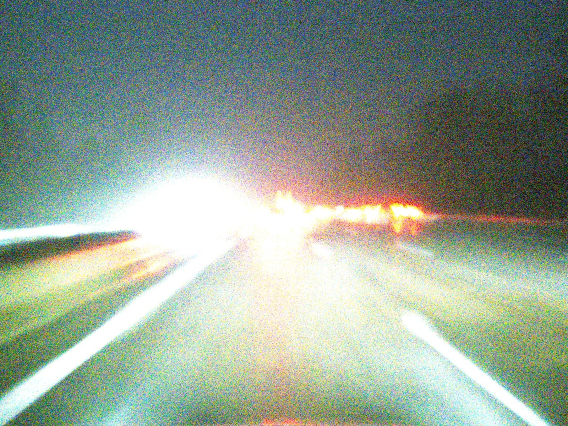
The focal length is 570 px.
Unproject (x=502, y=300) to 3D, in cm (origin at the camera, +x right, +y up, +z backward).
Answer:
(367, -141, -963)

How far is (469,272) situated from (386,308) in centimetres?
583

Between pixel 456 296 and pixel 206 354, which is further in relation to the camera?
pixel 456 296

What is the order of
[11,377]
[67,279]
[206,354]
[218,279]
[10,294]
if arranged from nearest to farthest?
[11,377] < [206,354] < [10,294] < [67,279] < [218,279]

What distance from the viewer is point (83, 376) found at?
5.33 meters

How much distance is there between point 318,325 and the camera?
7.65m

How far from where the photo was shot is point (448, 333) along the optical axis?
6.90m

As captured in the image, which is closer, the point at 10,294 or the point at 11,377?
the point at 11,377

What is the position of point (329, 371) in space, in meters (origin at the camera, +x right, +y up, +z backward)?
(0.44, -1.44, -5.45)

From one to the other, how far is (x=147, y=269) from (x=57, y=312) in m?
5.80

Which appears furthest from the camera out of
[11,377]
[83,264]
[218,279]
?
[218,279]

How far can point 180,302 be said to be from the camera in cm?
932

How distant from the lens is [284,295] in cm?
1030

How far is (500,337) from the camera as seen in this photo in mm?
6997

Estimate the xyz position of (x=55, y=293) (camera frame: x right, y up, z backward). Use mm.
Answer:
(-3445, -1158, -8672)

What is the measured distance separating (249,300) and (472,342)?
4.15 m

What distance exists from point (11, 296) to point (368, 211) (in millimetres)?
74189

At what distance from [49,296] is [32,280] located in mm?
517

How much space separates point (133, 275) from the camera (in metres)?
12.8

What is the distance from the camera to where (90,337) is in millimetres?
6764

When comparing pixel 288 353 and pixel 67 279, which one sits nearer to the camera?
pixel 288 353

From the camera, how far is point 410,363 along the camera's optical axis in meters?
5.83

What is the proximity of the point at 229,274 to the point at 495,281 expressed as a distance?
5.87m
